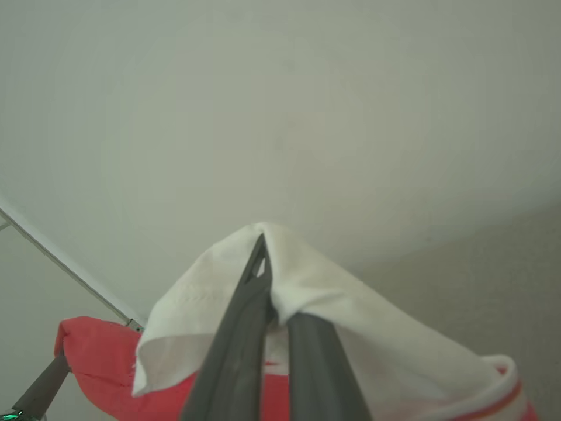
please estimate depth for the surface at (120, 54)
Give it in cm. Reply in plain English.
Seen from the camera, the surface at (120, 54) lies at a depth of 46.7 cm.

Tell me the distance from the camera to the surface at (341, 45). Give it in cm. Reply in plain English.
The scene depth at the surface at (341, 45) is 37.2 cm.

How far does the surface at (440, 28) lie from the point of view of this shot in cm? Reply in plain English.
Looking through the camera, the surface at (440, 28) is about 33.7 cm away.

